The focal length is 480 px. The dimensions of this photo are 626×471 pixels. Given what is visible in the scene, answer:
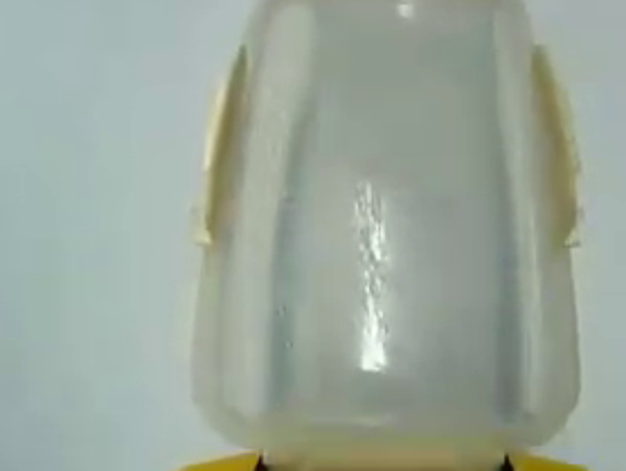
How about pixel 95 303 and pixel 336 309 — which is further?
pixel 95 303

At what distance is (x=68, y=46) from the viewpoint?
337 mm

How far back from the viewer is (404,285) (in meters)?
0.19

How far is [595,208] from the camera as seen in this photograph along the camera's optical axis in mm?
212

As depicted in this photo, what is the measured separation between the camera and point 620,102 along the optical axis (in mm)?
230

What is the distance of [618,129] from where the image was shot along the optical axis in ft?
0.74

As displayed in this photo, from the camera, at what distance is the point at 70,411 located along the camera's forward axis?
228 millimetres

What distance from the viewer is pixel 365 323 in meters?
0.19

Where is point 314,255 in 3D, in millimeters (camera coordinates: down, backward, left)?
(8, -195, 0)

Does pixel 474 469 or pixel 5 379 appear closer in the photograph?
pixel 474 469

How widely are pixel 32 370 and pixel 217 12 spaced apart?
0.26 meters

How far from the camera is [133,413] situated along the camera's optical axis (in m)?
0.22

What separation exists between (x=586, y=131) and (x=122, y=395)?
286 mm

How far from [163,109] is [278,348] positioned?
0.579 ft

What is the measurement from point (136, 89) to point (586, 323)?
303 millimetres

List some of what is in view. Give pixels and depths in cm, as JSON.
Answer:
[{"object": "white table", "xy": [37, 276], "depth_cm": 26.2}]

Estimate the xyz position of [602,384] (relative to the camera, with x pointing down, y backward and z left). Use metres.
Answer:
(0.070, -0.182, -0.130)

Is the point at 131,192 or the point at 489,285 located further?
the point at 131,192
